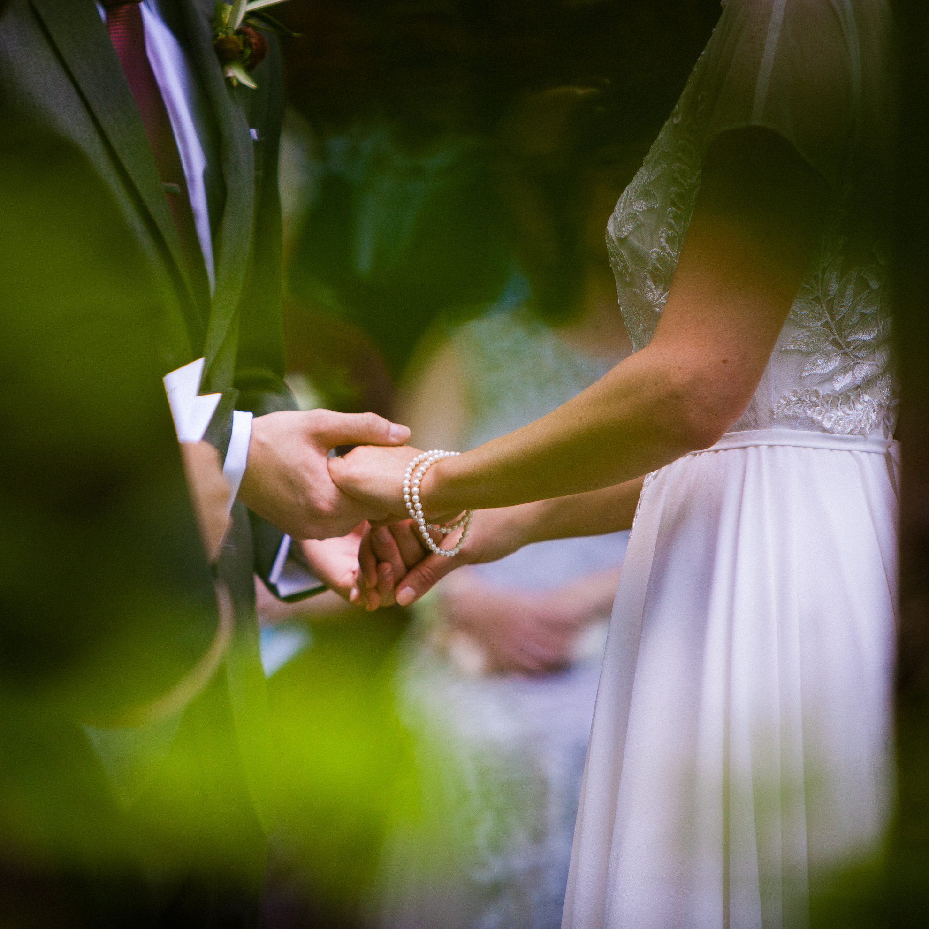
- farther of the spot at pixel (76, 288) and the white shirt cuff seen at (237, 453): The white shirt cuff seen at (237, 453)
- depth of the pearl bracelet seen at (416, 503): 0.752m
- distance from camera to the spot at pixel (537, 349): 0.911m
